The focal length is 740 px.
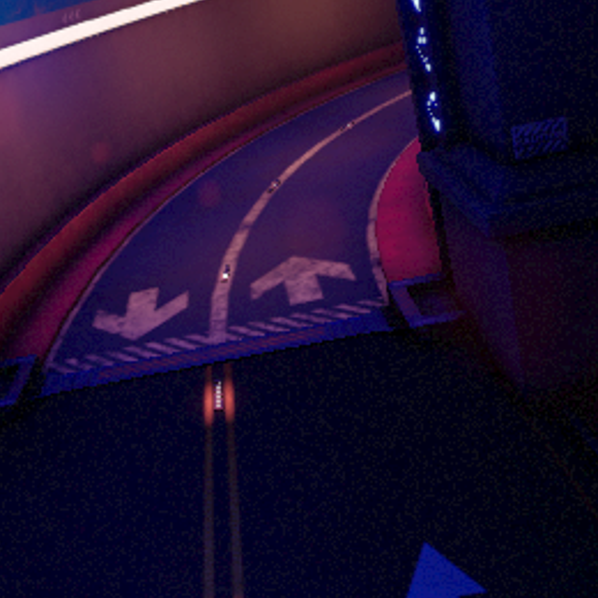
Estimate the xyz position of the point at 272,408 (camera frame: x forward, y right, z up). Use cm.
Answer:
(1695, -73, -226)

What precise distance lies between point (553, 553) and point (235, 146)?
29.0 m

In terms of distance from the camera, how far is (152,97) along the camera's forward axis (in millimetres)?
35162

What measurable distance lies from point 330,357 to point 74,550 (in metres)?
7.34

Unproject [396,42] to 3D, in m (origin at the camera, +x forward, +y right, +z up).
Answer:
(49.58, 6.37, 17.41)

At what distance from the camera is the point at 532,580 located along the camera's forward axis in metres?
12.3

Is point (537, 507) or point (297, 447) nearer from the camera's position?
point (537, 507)

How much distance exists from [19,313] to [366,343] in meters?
11.5

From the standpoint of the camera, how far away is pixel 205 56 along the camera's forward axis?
38.8 metres

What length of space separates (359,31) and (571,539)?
41.0 m

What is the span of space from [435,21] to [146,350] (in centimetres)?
1115

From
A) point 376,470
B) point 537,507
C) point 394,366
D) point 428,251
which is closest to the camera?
point 537,507

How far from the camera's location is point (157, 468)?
15.7 m

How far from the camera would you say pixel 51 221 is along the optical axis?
27.2 meters

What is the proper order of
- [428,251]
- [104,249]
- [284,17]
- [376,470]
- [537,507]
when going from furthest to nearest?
[284,17] → [104,249] → [428,251] → [376,470] → [537,507]

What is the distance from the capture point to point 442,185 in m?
15.9

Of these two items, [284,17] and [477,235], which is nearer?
[477,235]

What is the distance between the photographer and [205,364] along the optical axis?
1894 cm

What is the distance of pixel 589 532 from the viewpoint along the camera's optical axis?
12.9 metres

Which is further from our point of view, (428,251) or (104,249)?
(104,249)

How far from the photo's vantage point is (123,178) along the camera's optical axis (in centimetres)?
3203

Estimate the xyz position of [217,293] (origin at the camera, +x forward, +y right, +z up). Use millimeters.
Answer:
(22715, -2606, 272)

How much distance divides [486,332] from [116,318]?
1080 centimetres
